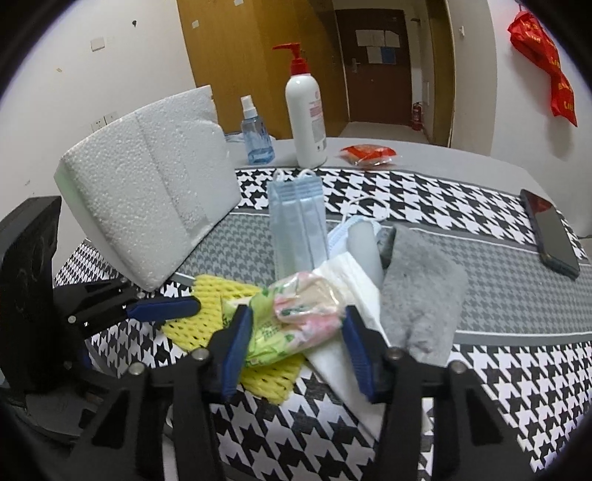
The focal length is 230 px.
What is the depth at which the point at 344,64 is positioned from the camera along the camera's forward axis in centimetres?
257.9

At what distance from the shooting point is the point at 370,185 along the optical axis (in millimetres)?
275

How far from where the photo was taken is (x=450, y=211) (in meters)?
0.216

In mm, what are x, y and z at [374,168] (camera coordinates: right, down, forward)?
(114, -123, 305)

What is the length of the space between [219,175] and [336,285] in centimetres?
19.7

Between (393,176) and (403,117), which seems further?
(403,117)

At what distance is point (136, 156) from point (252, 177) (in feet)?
0.707

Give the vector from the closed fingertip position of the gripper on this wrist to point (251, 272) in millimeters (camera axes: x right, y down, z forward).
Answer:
(-41, -18, 71)

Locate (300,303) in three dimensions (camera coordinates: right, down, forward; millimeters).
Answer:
(2, 24, 106)

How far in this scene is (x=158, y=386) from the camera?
0.197 feet

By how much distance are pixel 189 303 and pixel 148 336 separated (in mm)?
63

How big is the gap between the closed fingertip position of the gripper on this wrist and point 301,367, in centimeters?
3.7

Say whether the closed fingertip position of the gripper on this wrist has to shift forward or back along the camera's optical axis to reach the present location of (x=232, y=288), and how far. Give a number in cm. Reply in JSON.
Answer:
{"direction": "forward", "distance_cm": 4.3}

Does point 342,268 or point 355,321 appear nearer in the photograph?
point 355,321

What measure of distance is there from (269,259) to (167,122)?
167 mm

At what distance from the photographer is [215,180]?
0.242 metres

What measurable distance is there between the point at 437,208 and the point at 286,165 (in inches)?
9.59

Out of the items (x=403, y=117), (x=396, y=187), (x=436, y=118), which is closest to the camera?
(x=396, y=187)

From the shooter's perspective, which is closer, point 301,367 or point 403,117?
point 301,367

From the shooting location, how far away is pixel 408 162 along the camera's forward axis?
12.22 inches

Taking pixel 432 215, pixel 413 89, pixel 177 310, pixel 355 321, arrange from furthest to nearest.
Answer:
pixel 413 89 → pixel 432 215 → pixel 177 310 → pixel 355 321

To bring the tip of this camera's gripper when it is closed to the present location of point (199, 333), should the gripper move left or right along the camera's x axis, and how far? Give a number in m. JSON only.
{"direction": "left", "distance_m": 0.073}

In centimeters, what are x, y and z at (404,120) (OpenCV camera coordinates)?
(174.9, -211.4, 291.0)

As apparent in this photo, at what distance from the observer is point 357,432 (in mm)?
95

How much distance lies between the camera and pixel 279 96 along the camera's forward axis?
123.4cm

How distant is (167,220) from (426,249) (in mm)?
222

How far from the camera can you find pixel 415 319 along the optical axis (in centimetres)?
10.6
